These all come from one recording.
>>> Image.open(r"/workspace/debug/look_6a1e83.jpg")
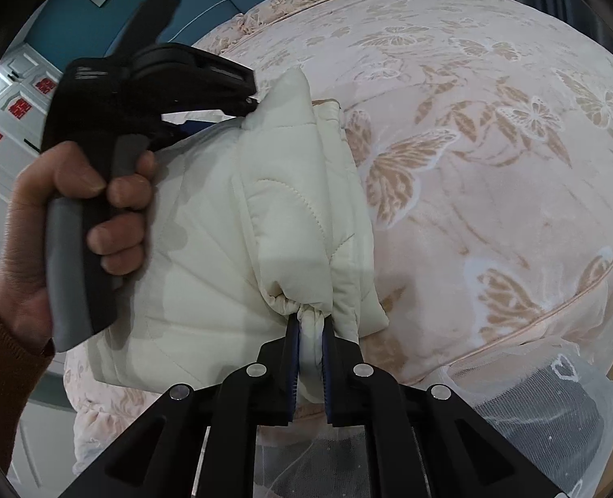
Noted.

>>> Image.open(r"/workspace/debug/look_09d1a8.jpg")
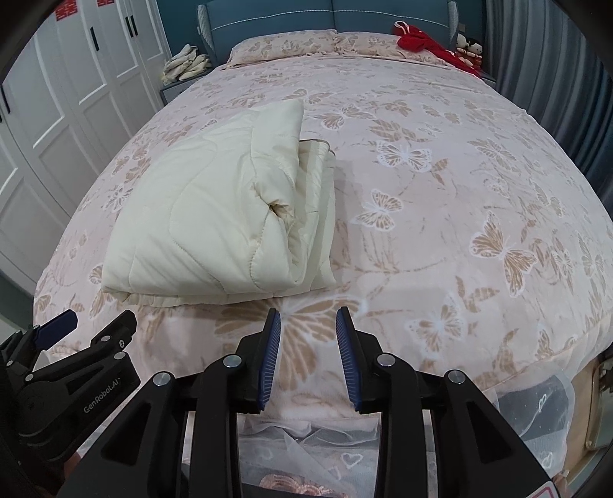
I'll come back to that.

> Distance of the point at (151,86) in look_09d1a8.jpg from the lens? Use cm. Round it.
About 120 centimeters.
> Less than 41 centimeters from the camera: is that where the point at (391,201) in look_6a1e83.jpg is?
Yes.
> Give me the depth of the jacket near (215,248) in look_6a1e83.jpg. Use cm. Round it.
About 13 centimeters.
